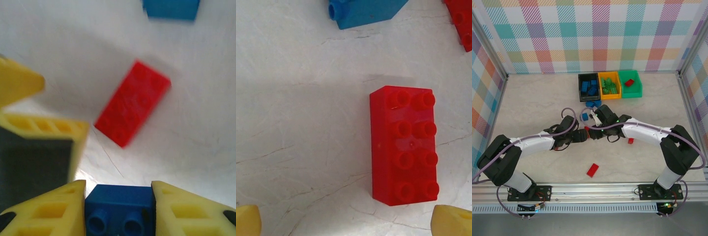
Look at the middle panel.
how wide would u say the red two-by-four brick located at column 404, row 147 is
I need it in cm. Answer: 3.5
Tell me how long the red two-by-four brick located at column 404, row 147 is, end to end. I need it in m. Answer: 0.060
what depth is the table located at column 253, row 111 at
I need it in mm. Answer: 112
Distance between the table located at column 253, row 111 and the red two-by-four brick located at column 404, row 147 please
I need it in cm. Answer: 8.1
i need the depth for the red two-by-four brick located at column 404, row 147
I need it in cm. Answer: 11.7
